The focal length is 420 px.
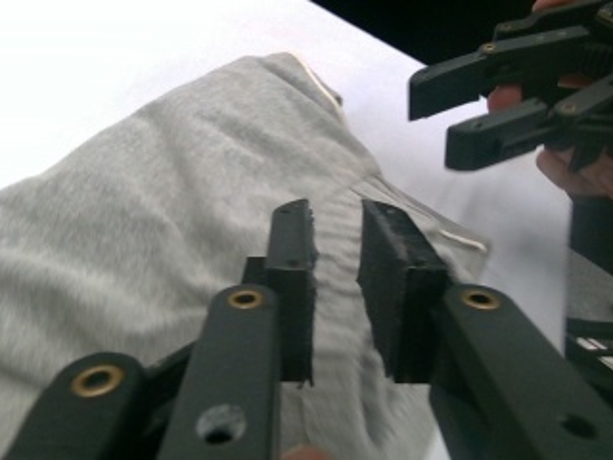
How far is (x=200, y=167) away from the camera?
17.7 cm

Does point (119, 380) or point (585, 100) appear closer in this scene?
point (119, 380)

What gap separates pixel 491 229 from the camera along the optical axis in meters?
0.299

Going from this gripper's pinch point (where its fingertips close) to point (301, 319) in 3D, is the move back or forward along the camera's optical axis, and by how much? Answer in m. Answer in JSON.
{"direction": "back", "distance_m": 0.035}

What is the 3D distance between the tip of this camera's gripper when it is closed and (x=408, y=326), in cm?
4.1

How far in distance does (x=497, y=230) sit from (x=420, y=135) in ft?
0.346

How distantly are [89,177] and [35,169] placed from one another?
0.064 metres

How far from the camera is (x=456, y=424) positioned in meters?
0.068

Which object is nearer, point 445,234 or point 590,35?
point 590,35

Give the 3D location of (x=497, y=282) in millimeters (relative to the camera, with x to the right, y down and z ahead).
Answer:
(119, 33, 263)

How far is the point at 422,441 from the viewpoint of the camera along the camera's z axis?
17.5 centimetres

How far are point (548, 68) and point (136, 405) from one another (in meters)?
0.239

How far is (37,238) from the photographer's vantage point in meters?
0.140

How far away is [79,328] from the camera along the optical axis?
12.4cm

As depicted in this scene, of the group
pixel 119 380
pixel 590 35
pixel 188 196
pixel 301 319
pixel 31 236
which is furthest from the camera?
pixel 590 35

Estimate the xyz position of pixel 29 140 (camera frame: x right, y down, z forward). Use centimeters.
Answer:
(-14.6, -4.7, 21.3)

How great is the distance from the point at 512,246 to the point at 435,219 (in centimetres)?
6.1

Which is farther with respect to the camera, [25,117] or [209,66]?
[209,66]

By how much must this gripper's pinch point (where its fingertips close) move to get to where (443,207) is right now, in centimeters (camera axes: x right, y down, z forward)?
(9.1, -1.8, 18.6)

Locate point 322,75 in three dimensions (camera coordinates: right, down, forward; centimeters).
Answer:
(1.4, -13.7, 37.0)

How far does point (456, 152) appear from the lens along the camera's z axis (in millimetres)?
179

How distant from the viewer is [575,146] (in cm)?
20.1

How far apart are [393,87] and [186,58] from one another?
193 millimetres

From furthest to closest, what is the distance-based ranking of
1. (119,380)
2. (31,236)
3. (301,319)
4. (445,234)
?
(445,234) → (31,236) → (301,319) → (119,380)

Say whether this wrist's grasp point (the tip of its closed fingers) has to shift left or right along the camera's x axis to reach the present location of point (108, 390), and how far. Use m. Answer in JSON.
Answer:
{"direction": "left", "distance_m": 0.032}

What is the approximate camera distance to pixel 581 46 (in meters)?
0.205

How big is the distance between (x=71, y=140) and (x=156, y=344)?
0.490 ft
